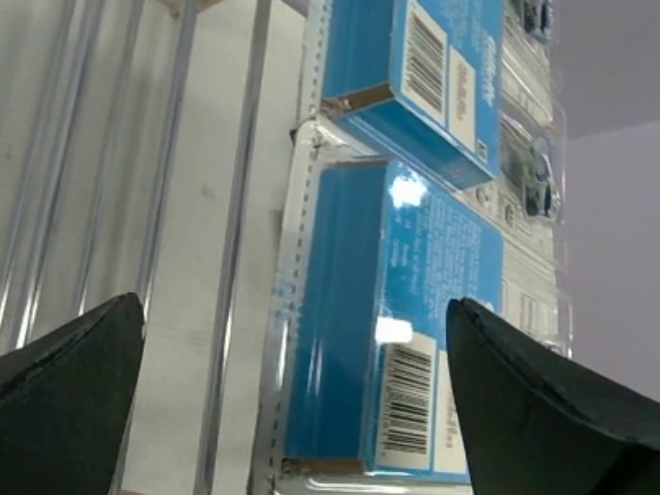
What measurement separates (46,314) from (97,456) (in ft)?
1.320

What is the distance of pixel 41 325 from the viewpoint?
0.477 meters

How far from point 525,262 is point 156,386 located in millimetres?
374

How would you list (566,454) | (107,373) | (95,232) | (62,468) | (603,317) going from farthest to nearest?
1. (603,317)
2. (95,232)
3. (107,373)
4. (62,468)
5. (566,454)

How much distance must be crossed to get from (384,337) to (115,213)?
16.84 inches

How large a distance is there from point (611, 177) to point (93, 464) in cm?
109.0

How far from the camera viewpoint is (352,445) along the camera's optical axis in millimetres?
151

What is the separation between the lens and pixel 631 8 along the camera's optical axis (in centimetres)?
73.2

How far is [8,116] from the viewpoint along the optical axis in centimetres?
47.2

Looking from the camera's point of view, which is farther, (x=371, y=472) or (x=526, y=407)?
(x=371, y=472)

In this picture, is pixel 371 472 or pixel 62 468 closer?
pixel 62 468

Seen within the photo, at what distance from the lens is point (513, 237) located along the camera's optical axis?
27.1cm

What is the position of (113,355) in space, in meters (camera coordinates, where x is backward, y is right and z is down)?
(-0.126, -0.043, 0.021)

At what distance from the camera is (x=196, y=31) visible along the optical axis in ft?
2.072

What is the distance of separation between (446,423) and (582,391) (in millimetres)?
92

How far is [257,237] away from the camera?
0.666 meters

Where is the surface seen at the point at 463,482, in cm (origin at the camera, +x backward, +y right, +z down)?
(-18.6, 3.8, 6.8)

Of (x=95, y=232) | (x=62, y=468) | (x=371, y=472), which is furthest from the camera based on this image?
(x=95, y=232)

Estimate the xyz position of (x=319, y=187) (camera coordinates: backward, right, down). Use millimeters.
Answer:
(-173, -3, -16)

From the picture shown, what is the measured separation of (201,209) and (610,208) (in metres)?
0.736

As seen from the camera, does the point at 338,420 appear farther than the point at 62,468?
Yes

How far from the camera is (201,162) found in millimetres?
618

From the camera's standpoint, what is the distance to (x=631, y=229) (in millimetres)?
1034
